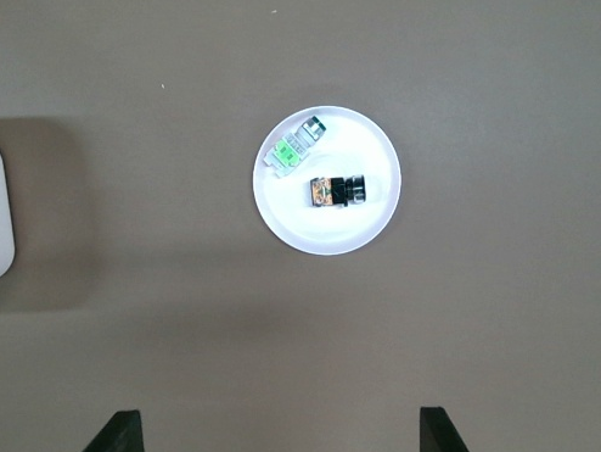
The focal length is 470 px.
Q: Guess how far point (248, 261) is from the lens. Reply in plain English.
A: Roughly 622 mm from the viewpoint.
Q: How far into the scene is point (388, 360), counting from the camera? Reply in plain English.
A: Its depth is about 624 mm.
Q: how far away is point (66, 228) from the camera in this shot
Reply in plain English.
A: The camera is 632 mm from point (66, 228).
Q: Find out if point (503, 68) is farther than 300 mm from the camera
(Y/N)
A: Y.
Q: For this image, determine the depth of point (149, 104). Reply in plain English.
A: I'd estimate 609 mm.
